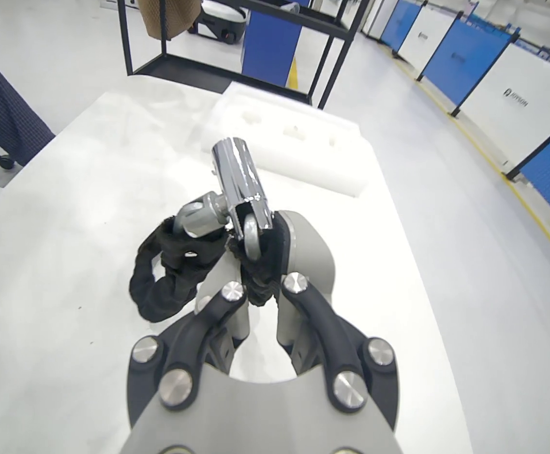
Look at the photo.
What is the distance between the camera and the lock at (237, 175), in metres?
The camera is 0.103 metres from the lock at (237, 175).

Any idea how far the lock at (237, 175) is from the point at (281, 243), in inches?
Straight line: 1.4 inches.

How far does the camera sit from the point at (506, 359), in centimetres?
Estimated at 104.6 centimetres.

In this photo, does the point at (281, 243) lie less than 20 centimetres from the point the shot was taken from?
Yes

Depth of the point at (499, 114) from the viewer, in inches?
Close to 102.7 inches.

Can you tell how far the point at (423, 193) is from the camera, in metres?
Approximately 1.736 metres.

